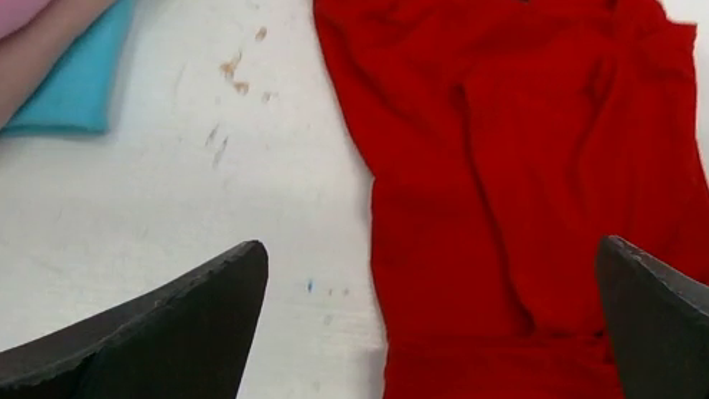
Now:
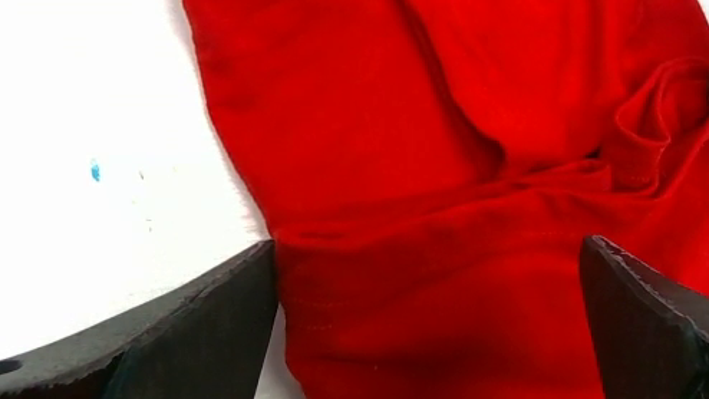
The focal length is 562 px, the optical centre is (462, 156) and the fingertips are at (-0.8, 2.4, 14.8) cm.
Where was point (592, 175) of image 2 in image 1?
[591, 348]
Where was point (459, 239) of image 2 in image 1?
[491, 367]
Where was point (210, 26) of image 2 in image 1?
[381, 218]
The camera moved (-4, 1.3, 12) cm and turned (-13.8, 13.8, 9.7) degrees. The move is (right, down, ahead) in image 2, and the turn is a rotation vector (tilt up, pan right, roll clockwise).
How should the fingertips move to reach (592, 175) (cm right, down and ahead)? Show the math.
Same point in image 1: (591, 348)
Lens distortion: small
Without the rotation = (591, 348) rotated by (13.8, -13.8, -9.7) degrees = (468, 191)
Disparity in x = 468 - 592 = -124 px
Pixels from centre = 468 - 462 = 6 px
Depth = (focal length * move right - pixels from centre * move ahead) / disparity = (562 * (-4) - 6 * 12) / (-124) = (-2248 - 72) / (-124) = -2320 / (-124) = 18.7 cm
Right of the camera = (x - centre x) * depth / focal length = (592 - 462) * 18.7 / 562 = 4.3 cm
Down from the camera = (y - centre y) * depth / focal length = (175 - 156) * 18.7 / 562 = 0.6 cm
From the fingertips = (right, down, depth) - fingertips = (4.3, 0.6, 18.7) - (-0.8, 2.4, 14.8) = (5.1, -1.8, 3.9) cm
Is that point where the fingertips would close? no
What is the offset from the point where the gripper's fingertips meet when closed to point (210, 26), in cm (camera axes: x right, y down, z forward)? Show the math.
Same point in image 1: (381, 218)
Lens distortion: small
Without the rotation = (381, 218) rotated by (13.8, -13.8, -9.7) degrees = (236, 107)
Disparity in y = 107 - 26 = 81 px
Pixels from centre = 107 - 156 = -49 px
Depth = (focal length * move down - pixels from centre * move ahead) / disparity = (562 * 1.3 - (-49) * 12) / 81 = (730.6 - (-588)) / 81 = 1318.6 / 81 = 16.3 cm
Right of the camera = (x - centre x) * depth / focal length = (210 - 462) * 16.3 / 562 = -7.3 cm
Down from the camera = (y - centre y) * depth / focal length = (26 - 156) * 16.3 / 562 = -3.8 cm
From the fingertips = (right, down, depth) - fingertips = (-7.3, -3.8, 16.3) - (-0.8, 2.4, 14.8) = (-6.5, -6.2, 1.5) cm
Is that point where the fingertips would close? no
